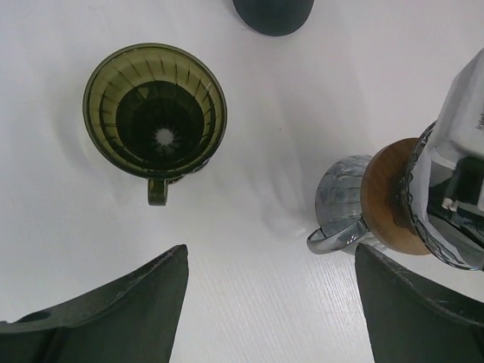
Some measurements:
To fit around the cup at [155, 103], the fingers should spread 4.2 in.
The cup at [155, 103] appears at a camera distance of 12.1 in.
